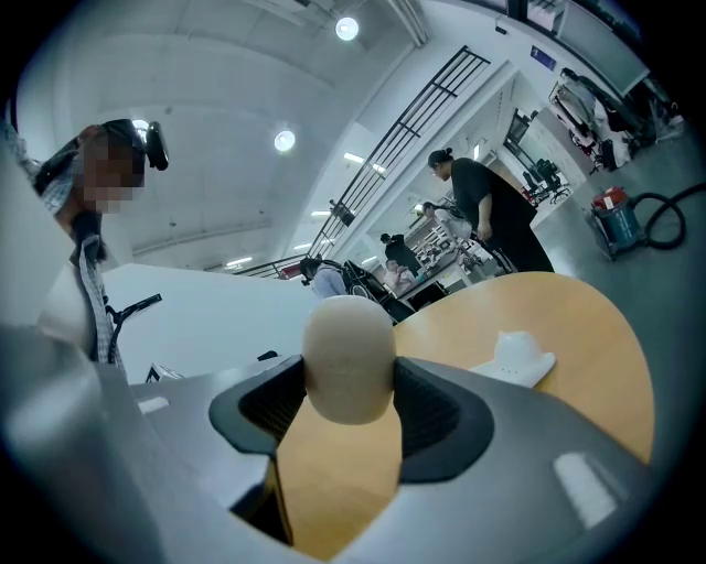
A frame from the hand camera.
3D distance between the surface at (x=339, y=317) and the surface at (x=255, y=306): 2.70 m
estimated 3D distance, the surface at (x=387, y=186) to the surface at (x=214, y=196): 4.09 m
the surface at (x=282, y=303)–the surface at (x=381, y=389) distance: 2.87 m
the surface at (x=214, y=196) distance to camera: 3.17 m
further back: the surface at (x=416, y=278) or the surface at (x=381, y=389): the surface at (x=416, y=278)
the surface at (x=255, y=306) distance from viewpoint: 2.31 m
the surface at (x=387, y=186) behind the surface at (x=339, y=317) (depth): 3.09 m
